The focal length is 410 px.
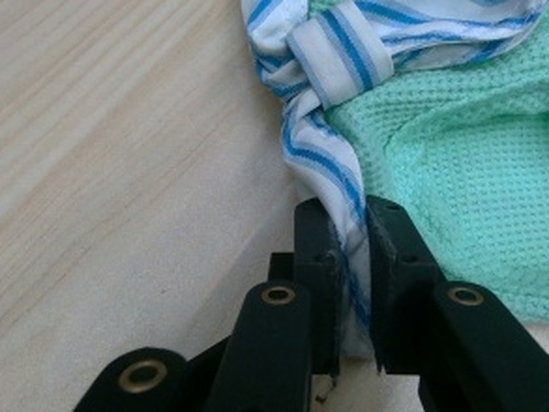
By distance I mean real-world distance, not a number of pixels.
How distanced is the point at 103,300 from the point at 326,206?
0.065m

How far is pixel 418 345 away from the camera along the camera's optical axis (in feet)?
0.241

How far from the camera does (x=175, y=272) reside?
113 mm

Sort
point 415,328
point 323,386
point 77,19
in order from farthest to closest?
point 77,19, point 323,386, point 415,328

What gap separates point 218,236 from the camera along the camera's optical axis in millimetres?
116

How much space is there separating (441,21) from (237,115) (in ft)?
0.212

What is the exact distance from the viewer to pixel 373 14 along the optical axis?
0.121m

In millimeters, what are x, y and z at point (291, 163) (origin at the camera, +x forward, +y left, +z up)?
(102, -4, 11)

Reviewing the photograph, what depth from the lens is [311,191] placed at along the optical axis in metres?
0.100

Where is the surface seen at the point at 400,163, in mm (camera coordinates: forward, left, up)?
(104, -33, 11)

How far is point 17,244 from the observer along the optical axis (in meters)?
0.118

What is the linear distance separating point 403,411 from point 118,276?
8.2 centimetres

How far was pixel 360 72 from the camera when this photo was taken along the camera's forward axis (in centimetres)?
11.6

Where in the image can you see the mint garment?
(521, 169)

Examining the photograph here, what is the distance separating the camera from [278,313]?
2.62 inches

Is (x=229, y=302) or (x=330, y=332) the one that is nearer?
(x=330, y=332)

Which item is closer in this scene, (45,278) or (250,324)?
(250,324)

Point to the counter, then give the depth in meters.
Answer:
[83,150], 0.127 meters

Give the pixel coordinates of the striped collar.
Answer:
(336, 178)
